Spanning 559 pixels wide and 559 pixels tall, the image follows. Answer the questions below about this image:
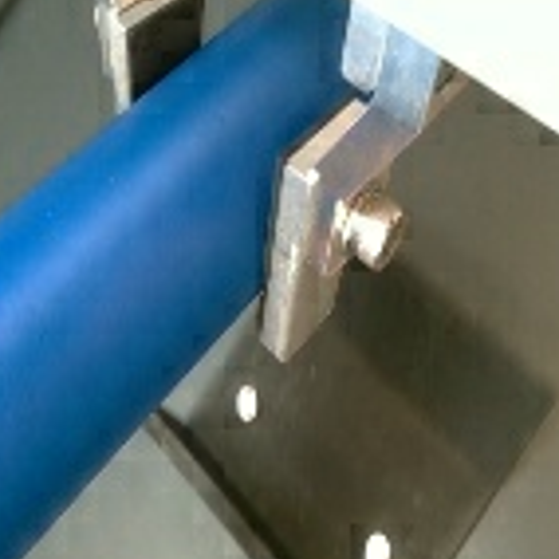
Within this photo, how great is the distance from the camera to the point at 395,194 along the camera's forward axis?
1.017 feet

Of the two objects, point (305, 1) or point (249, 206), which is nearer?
point (249, 206)

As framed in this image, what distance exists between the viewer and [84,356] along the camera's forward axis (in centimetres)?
10.4

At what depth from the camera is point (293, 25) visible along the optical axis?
0.485 ft

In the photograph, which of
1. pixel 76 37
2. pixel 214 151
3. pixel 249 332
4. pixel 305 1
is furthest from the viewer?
pixel 76 37

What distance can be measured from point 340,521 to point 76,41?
27.3cm

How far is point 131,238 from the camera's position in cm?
11.3

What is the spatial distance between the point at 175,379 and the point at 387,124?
0.186 ft

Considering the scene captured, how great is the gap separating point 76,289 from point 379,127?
2.46 inches

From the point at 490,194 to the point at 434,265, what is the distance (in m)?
0.03

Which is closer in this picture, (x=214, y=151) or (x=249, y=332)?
(x=214, y=151)

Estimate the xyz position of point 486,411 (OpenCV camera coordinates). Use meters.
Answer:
(0.079, 0.039, 0.252)

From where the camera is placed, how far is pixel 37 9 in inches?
15.81

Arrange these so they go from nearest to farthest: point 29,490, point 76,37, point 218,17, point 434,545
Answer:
1. point 29,490
2. point 434,545
3. point 218,17
4. point 76,37

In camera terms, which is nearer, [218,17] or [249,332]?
[249,332]

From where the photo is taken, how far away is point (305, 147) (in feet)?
0.40

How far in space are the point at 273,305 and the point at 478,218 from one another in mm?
187

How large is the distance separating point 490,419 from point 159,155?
177 mm

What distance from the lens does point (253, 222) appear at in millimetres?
131

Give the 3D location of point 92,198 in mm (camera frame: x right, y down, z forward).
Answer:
(-35, -11, 114)

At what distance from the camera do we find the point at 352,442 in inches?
10.83

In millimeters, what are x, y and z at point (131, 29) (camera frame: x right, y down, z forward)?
(-33, -42, 139)

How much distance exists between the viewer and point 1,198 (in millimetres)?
368
